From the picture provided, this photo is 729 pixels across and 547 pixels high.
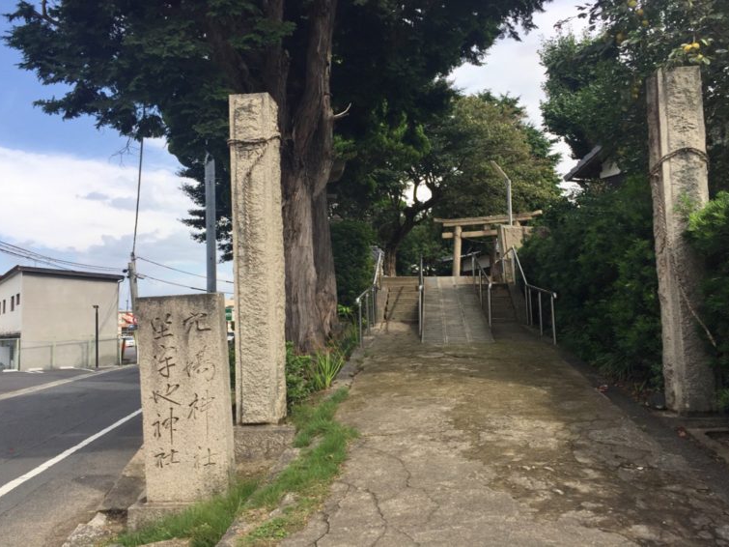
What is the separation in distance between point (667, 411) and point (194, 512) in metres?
4.95

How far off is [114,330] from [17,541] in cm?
3434

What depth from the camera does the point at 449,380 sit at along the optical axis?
825cm

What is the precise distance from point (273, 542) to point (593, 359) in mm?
6560

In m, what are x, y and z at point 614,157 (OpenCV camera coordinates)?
(4.98, -2.32, 11.90)

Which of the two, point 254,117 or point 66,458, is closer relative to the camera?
point 254,117

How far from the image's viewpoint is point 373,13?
35.7 ft

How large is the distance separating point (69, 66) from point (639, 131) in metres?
9.81

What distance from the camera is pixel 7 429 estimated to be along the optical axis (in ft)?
37.6

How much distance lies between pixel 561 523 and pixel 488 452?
1.45 metres

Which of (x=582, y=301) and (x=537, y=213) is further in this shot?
(x=537, y=213)

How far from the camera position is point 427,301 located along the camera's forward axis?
1604cm

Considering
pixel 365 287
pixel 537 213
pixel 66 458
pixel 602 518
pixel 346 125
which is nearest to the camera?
pixel 602 518

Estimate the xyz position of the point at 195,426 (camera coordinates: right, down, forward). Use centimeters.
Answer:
(-148, 134, 535)

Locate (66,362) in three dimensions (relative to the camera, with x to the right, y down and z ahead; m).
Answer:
(-16.60, 4.97, 34.17)

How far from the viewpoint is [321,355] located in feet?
32.5

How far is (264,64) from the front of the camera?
1030cm

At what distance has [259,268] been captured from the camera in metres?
6.60

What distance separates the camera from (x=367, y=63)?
12.1 meters

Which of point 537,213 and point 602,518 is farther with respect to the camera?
point 537,213

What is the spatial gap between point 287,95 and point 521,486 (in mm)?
8635

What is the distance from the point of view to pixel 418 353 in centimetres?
1059

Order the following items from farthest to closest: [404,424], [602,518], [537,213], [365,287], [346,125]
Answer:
[537,213]
[365,287]
[346,125]
[404,424]
[602,518]
